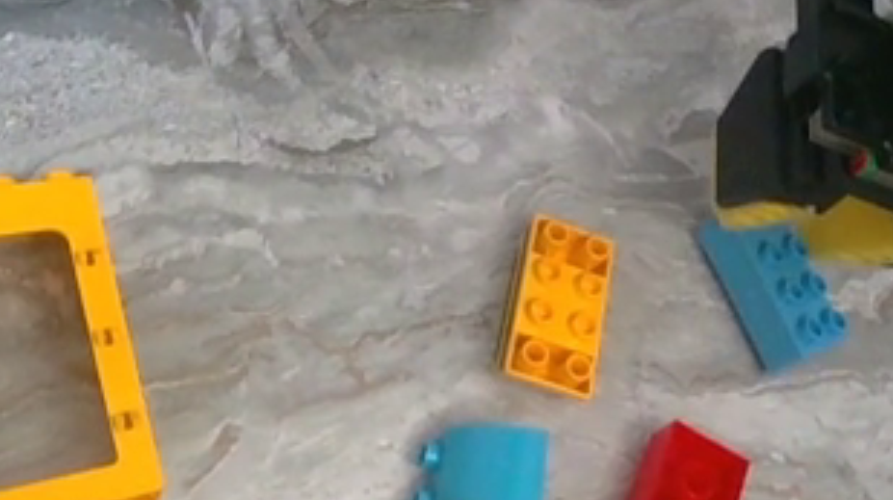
If the studded orange block at (562, 278) were nudged slightly to the right in the image, would the gap between it and the light blue brick at (767, 273) in the photo shrink?
(1) no (2) yes
Answer: (2) yes
Suppose the light blue brick at (767, 273) stays put and the studded orange block at (562, 278) gets nudged away from it. Seen from the camera, does the studded orange block at (562, 278) slide right or left?
(1) right (2) left
Answer: (2) left
